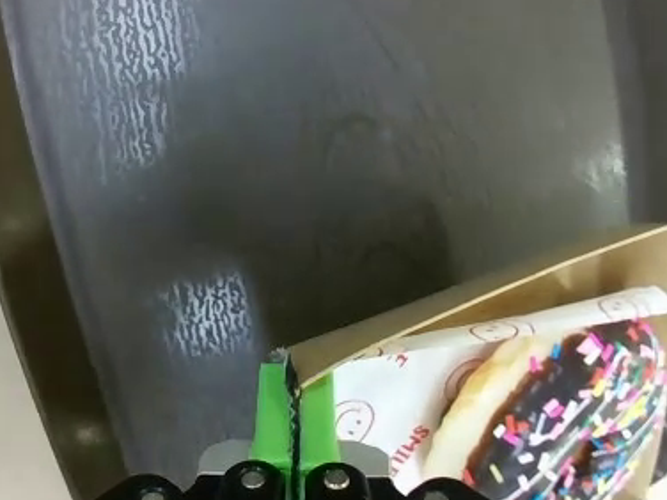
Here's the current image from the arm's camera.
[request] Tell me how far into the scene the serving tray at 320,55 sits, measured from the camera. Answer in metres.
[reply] Roughly 0.242 m.
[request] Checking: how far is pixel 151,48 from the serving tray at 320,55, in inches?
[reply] My estimate is 2.6 in.
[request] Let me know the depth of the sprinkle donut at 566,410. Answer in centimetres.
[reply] Maybe 16.9 cm.
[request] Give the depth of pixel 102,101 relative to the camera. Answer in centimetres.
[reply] It's roughly 21.7 cm from the lens.
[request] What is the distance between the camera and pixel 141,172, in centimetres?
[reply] 22.8 cm, roughly.
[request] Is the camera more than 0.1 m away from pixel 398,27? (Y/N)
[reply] Y.
